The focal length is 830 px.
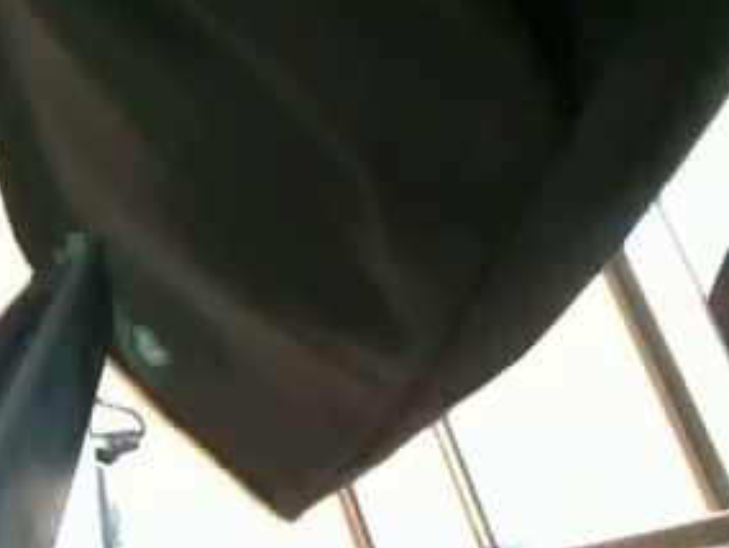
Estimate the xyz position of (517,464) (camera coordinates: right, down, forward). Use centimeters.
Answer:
(22.4, 28.0, 120.6)

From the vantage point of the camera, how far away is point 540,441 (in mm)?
1226

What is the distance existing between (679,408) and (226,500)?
697mm

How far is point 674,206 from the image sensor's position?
1351 millimetres

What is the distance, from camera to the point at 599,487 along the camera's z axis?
1.216 meters

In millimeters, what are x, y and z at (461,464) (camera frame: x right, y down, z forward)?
(139, 274, 1182)

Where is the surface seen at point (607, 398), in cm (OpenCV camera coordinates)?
(37.2, 19.2, 127.2)

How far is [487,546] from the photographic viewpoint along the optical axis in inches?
45.02

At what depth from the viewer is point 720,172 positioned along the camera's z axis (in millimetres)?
1225

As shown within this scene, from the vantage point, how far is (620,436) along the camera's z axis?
125.2cm

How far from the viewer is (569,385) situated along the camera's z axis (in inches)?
49.88

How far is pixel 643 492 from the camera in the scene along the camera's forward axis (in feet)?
4.021

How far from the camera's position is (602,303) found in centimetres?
133.0
